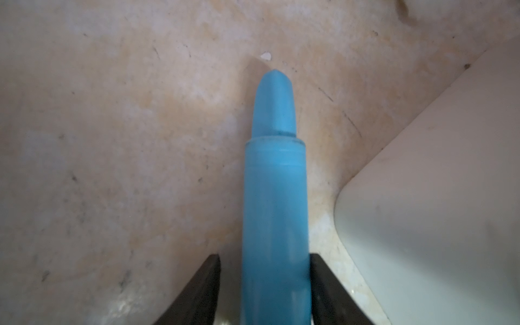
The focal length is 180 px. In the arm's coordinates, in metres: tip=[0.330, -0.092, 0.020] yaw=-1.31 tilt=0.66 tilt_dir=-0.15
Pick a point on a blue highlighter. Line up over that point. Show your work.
Blue highlighter: pixel (275, 211)
Where the gripper would land: (262, 263)
Offset right in the picture ≈ -0.001 m
Offset up in the picture ≈ 0.028 m
Picture right, in the arm's axes = (cos(yaw), sin(yaw)) = (cos(-1.31), sin(-1.31)) = (0.258, -0.966)
Picture up, in the arm's axes = (-sin(yaw), cos(yaw)) = (0.966, 0.258)
Move = offset right × picture right + offset up × picture up = -0.001 × (0.258, -0.966) + 0.028 × (0.966, 0.258) = (0.027, 0.008) m
Goal = tip + move = (0.330, -0.092) + (0.027, 0.008) = (0.357, -0.084) m
Length of the move = √(0.027² + 0.008²) = 0.028 m
Lined up already (within 0.02 m)? 0.028 ≥ 0.02, so no
